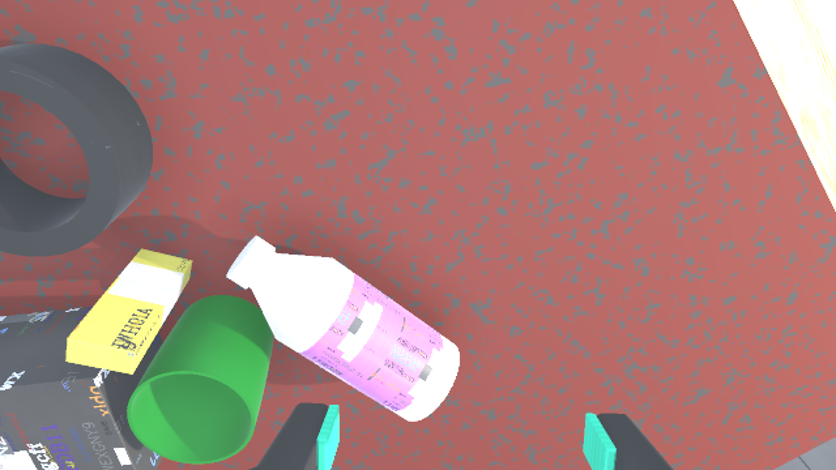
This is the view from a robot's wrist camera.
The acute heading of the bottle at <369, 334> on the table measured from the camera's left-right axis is 42 degrees.
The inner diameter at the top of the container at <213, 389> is 2.6 in.
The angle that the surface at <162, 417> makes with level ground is 89 degrees.
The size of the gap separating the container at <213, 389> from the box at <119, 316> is 0.5 in.
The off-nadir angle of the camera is 26 degrees.
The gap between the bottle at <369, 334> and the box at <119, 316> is 1.2 in.
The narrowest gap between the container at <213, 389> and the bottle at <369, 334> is 0.6 in.
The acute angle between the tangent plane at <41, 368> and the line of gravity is 0 degrees.
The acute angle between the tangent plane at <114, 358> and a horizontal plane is 0 degrees.
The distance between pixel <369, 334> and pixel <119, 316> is 5.4 in.
